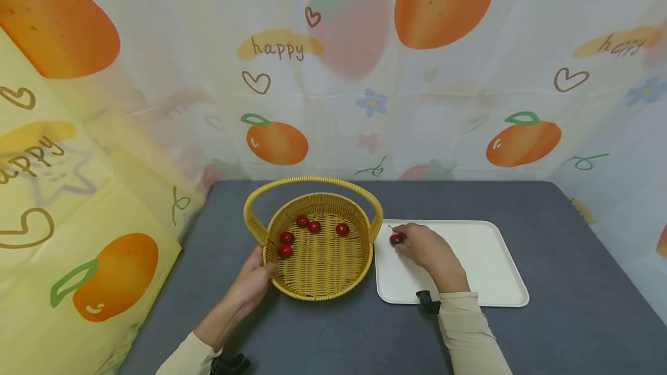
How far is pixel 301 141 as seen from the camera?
645 mm

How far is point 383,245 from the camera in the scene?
23.60 inches

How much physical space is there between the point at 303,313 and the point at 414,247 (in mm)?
264

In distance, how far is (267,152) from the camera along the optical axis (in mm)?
681

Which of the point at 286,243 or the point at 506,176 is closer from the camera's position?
the point at 286,243

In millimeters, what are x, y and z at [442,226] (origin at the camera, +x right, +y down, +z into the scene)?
(246, 105, 606)

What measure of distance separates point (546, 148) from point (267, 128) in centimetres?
69.6

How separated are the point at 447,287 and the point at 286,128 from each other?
501mm

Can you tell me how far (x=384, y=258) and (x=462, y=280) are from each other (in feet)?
0.605

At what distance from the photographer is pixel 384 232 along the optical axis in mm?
616

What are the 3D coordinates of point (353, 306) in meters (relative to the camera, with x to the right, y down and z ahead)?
(0.027, 0.267, 0.507)

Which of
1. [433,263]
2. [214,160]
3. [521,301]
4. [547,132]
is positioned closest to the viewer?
[433,263]

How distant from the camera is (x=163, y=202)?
59.8 centimetres

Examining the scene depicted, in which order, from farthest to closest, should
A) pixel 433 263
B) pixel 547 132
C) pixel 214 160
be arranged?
pixel 214 160
pixel 547 132
pixel 433 263

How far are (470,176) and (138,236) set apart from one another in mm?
800

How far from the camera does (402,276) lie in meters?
0.539

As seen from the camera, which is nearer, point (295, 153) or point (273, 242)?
point (273, 242)

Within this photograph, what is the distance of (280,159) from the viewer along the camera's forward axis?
0.698m

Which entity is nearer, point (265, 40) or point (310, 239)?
point (265, 40)

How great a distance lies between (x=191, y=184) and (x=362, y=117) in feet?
1.605

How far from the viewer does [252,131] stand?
622 millimetres

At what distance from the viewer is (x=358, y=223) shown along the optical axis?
62.1 centimetres

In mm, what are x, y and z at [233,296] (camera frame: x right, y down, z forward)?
(-172, 197, 407)
